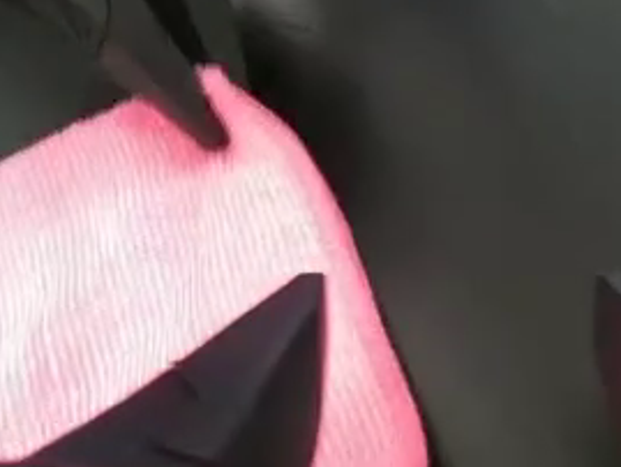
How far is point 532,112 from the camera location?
0.159 meters

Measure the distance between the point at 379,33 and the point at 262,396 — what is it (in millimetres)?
131

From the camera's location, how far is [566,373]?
0.436 ft

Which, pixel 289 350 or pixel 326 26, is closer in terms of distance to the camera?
pixel 289 350

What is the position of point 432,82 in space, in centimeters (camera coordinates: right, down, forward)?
(2.9, -3.5, 17.0)

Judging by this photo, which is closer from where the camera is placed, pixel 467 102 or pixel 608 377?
pixel 608 377

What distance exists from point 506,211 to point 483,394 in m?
0.038

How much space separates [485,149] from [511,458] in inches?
2.52

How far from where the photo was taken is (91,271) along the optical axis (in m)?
0.174

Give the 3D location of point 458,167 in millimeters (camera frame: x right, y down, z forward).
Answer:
(32, -14, 158)

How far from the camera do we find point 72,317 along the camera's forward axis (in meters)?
0.169

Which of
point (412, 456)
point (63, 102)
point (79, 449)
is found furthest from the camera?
point (63, 102)

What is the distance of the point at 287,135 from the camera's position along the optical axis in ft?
0.563

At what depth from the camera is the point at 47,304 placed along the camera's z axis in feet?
0.566

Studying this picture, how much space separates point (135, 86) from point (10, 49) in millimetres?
70

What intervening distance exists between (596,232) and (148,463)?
0.359ft

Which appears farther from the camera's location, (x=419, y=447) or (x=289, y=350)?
(x=419, y=447)

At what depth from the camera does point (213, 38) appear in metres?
0.170

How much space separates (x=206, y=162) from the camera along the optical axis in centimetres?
17.8

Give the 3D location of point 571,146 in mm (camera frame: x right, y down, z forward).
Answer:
(55, -18, 152)

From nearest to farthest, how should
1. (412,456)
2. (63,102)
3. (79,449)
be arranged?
(79,449) < (412,456) < (63,102)

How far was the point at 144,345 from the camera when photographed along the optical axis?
16.2 centimetres

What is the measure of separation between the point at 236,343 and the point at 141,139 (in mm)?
114
